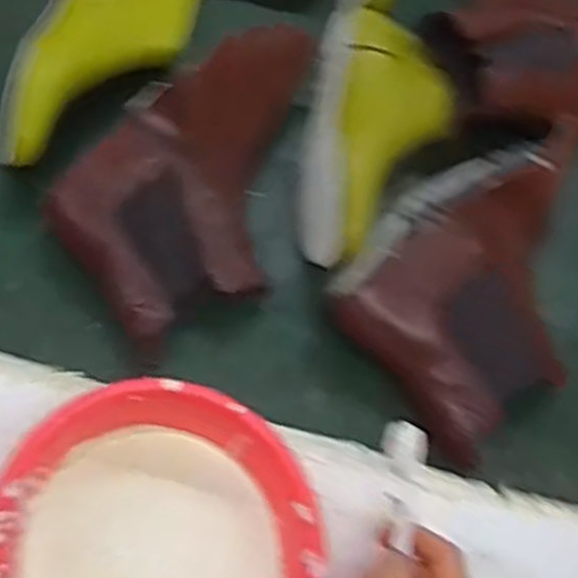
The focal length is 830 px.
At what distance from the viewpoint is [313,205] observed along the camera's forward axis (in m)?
0.668

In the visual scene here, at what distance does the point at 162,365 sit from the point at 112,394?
0.392 ft

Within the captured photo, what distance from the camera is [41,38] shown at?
0.637 metres

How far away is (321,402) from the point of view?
2.019ft

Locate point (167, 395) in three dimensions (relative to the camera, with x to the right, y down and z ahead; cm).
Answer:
(-7.6, 6.5, 50.9)

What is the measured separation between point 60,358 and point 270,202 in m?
0.221

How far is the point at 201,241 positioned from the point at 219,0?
0.257m

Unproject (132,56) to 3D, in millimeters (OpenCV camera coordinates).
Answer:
(-135, -200, 691)

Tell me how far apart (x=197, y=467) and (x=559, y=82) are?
442 mm

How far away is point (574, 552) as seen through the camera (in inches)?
22.81

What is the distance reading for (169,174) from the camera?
2.024ft

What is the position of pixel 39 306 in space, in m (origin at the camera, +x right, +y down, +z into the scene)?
(-0.199, 0.014, 0.639)

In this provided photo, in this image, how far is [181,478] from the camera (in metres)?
0.544

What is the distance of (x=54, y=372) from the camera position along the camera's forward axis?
1.916 feet

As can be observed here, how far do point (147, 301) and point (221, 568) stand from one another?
0.194m

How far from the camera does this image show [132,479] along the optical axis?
537mm

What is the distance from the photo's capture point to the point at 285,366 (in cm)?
64.5

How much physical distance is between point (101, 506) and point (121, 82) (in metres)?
0.360
